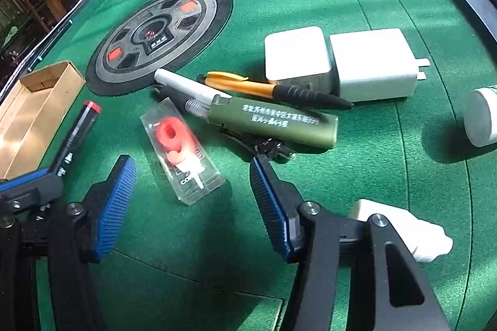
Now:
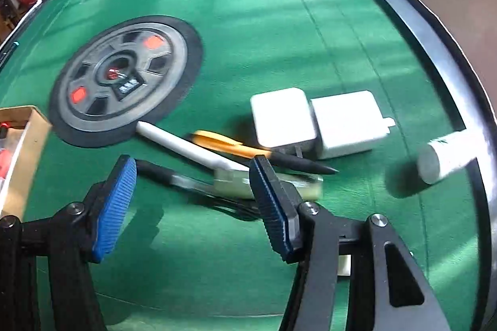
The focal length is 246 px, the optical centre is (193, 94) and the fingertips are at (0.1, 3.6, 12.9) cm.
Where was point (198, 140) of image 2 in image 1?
[209, 81]
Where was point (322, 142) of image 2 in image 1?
[338, 76]
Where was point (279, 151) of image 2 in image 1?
[286, 84]
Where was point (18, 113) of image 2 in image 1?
[57, 69]
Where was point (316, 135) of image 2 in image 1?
[331, 68]
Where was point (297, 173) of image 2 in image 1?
[306, 110]
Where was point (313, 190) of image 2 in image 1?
[325, 131]
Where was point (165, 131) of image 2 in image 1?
[180, 75]
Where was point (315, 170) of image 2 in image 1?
[326, 104]
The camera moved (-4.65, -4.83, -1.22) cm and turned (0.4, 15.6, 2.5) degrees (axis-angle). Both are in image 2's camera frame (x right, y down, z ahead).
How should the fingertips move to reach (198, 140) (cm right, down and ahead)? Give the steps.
In image 1: (209, 81)
Lens distortion: small
Corrected for the turn = (209, 81) rotated by (-0.4, -15.6, -2.5) degrees = (141, 83)
Disparity in x = 141 - 198 = -57 px
Pixels from centre = 141 - 193 = -52 px
Depth = (focal length * move right - pixels from centre * move ahead) / disparity = (246 * (-4.65) - (-52) * (-1.22)) / (-57) = (-1143.9 - 63.44) / (-57) = -1207.34 / (-57) = 21.2 cm
Right of the camera = (x - centre x) * depth / focal length = (198 - 193) * 21.2 / 246 = 0.4 cm
Down from the camera = (y - centre y) * depth / focal length = (140 - 94) * 21.2 / 246 = 4.0 cm
From the fingertips = (right, down, depth) - fingertips = (0.4, 4.0, 21.2) - (0.1, 3.6, 12.9) = (0.3, 0.4, 8.3) cm
Between the fingers? no
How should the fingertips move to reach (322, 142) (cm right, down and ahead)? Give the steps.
In image 1: (338, 76)
Lens distortion: too large to triangulate
Depth by eye: about 16.0 cm
Right of the camera: about 9.5 cm
Down from the camera: about 3.5 cm
From the fingertips = (right, down, depth) - fingertips = (9.5, 3.5, 16.0) - (0.1, 3.6, 12.9) = (9.4, -0.1, 3.1) cm
Between the fingers? no
